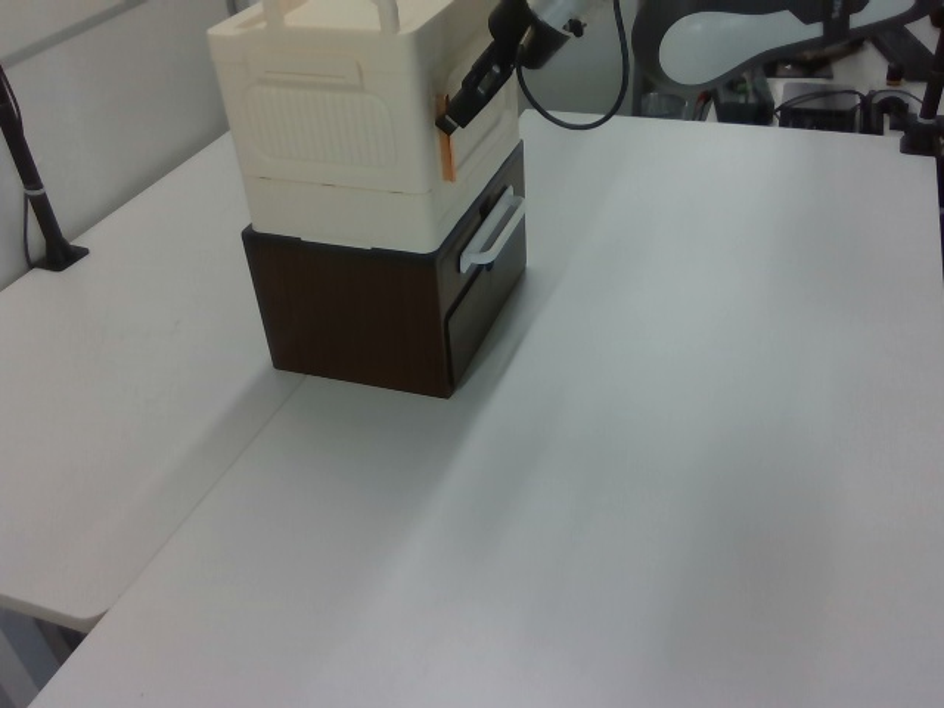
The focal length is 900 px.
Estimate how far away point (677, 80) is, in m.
0.78
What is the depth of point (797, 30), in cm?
74.6
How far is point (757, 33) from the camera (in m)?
0.75
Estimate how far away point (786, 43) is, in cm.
75.6
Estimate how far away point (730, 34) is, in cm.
74.4
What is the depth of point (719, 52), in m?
0.75
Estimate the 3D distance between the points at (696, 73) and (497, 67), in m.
0.21
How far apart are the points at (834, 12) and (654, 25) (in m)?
0.14
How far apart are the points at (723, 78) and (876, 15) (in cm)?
12.8
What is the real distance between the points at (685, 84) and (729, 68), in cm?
3.8
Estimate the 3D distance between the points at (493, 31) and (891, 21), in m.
0.36
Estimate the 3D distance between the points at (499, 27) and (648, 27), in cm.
17.2
